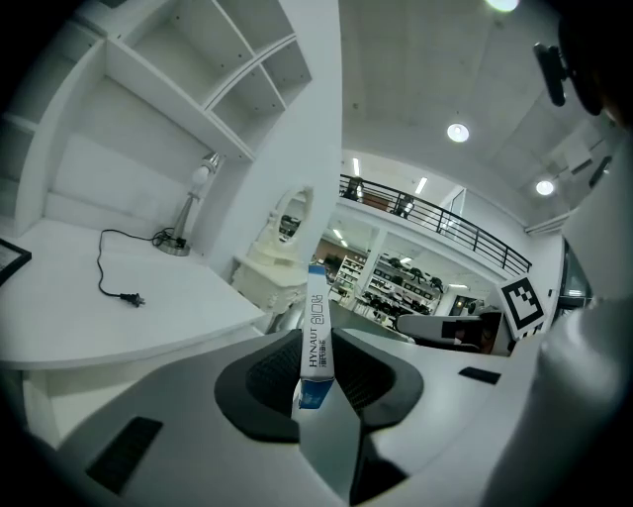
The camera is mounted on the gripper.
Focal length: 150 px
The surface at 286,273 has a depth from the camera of 47.4in.
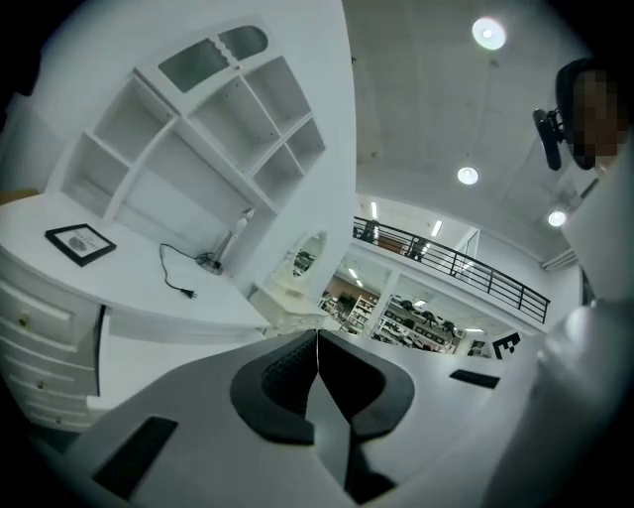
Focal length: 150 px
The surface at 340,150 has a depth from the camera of 57.5in.
